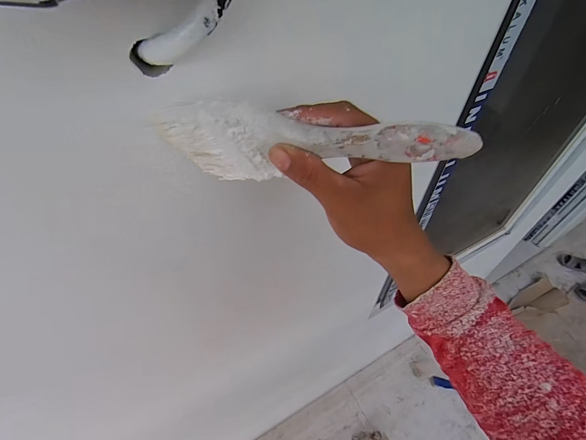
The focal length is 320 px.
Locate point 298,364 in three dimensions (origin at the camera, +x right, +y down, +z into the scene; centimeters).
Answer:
(3.4, 76.5, 166.5)

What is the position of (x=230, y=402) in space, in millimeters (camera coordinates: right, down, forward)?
(-302, 896, 1561)

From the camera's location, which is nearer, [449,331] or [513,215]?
[449,331]

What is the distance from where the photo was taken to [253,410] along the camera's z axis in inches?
62.08

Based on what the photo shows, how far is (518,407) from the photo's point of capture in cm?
21.3

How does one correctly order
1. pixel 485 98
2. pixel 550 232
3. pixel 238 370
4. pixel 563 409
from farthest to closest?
1. pixel 550 232
2. pixel 238 370
3. pixel 485 98
4. pixel 563 409

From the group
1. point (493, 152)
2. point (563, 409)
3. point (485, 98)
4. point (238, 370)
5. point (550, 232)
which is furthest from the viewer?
point (550, 232)

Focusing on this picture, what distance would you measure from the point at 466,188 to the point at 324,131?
3.536ft

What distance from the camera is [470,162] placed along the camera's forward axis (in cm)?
107.6

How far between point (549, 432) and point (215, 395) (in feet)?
5.279

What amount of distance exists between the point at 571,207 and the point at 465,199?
1.262 metres

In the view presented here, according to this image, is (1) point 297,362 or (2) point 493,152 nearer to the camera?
(2) point 493,152

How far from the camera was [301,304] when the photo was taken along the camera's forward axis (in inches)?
66.64

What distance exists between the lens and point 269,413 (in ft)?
5.226

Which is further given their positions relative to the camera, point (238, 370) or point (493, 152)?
point (238, 370)

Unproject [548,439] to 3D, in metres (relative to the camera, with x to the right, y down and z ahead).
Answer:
(0.176, 0.150, 0.206)

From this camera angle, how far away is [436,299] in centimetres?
22.5

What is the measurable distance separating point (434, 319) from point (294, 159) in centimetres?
15.8

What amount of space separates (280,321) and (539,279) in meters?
1.691

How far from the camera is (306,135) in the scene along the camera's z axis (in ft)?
0.659

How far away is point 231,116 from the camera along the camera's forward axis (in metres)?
0.203

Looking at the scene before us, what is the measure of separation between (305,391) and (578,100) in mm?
1631

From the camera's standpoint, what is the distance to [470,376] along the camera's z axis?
23.1 centimetres
